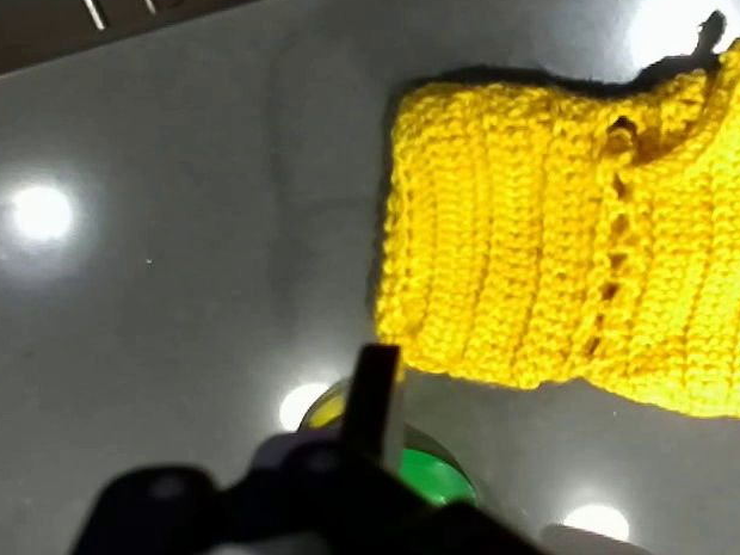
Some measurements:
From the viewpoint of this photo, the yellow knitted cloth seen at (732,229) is three hundred sixty-one millimetres away.
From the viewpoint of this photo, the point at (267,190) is three hundred ninety-eight millimetres away.
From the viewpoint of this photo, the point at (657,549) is four hundred eighty millimetres away.
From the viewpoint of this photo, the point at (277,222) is four hundred five millimetres away.
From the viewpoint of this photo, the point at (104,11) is five hundred eighty-five millimetres away.
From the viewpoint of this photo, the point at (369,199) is three hundred ninety-six millimetres away.
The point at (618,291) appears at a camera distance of three hundred seventy-five millimetres.
